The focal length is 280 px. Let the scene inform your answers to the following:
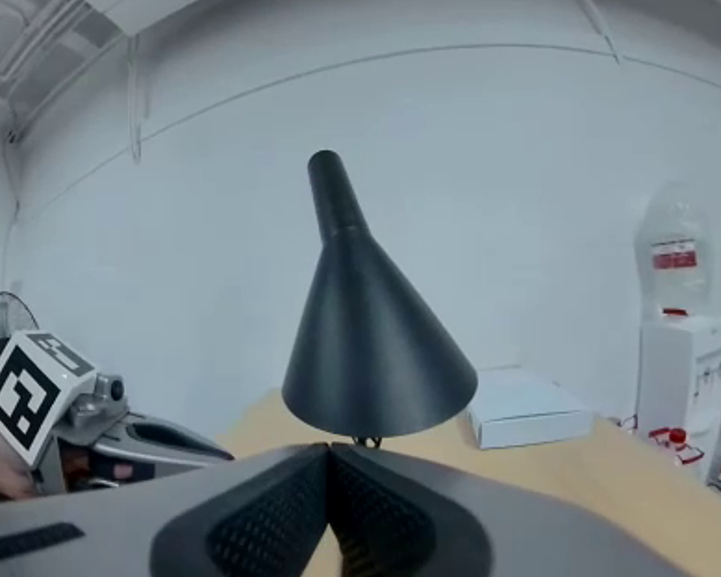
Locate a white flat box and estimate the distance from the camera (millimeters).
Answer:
[529, 403], 523 millimeters

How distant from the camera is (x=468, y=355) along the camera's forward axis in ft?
3.41

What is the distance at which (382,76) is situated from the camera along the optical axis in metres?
1.09

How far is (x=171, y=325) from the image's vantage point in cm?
119.4

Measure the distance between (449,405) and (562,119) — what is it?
56.58 inches

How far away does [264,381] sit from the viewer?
3.712ft

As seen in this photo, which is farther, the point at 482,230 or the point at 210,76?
the point at 210,76

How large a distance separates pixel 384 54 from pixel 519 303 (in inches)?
48.22

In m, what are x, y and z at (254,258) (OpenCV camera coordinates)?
(-0.450, -0.132, 1.147)

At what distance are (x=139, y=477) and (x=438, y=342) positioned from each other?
0.731 ft

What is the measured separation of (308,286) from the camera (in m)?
1.12

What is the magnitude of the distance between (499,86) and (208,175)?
4.502ft

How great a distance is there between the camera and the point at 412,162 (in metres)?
1.07

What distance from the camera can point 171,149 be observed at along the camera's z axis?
1213 millimetres

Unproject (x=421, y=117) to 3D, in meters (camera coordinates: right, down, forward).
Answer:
(0.260, -0.706, 1.072)

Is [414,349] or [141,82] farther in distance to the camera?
[141,82]

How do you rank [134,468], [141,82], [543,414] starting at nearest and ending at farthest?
1. [134,468]
2. [543,414]
3. [141,82]

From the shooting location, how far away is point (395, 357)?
14.8cm
